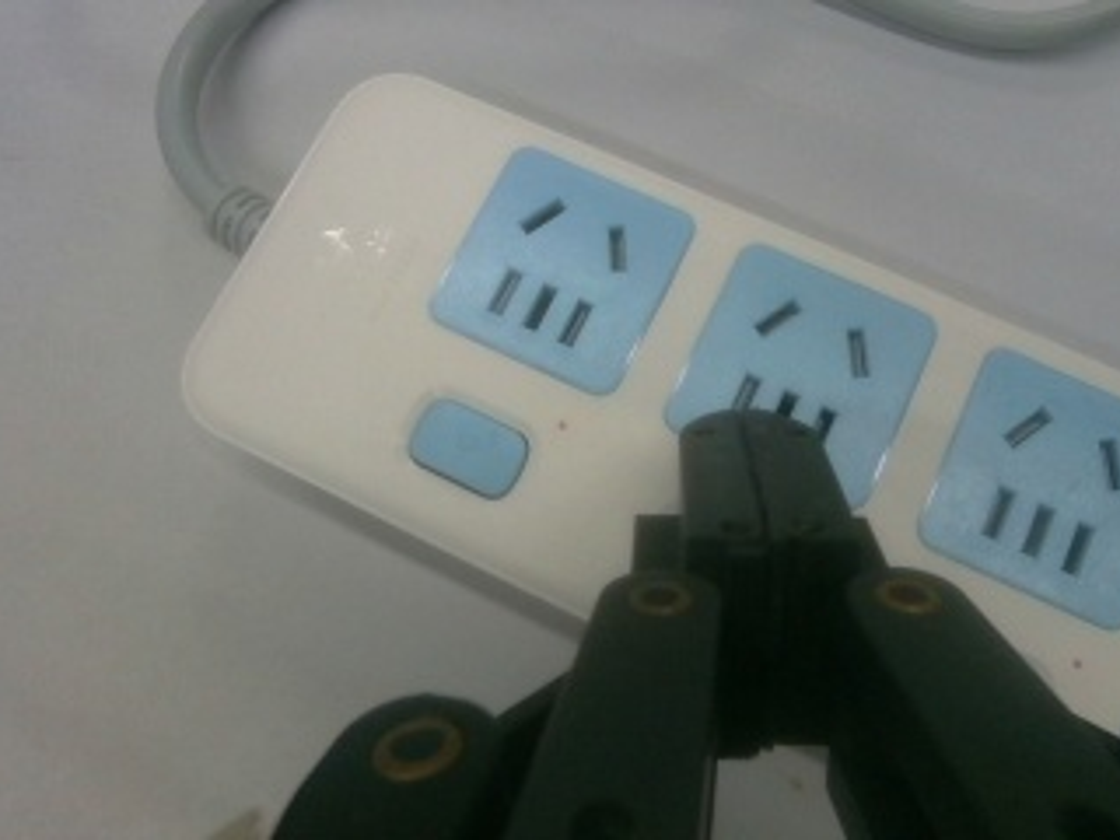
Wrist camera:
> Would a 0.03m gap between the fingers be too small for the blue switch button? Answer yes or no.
No.
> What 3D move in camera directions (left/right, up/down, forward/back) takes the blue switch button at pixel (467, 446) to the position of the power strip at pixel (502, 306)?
0.004m to the right / 0.022m up / 0.004m forward.
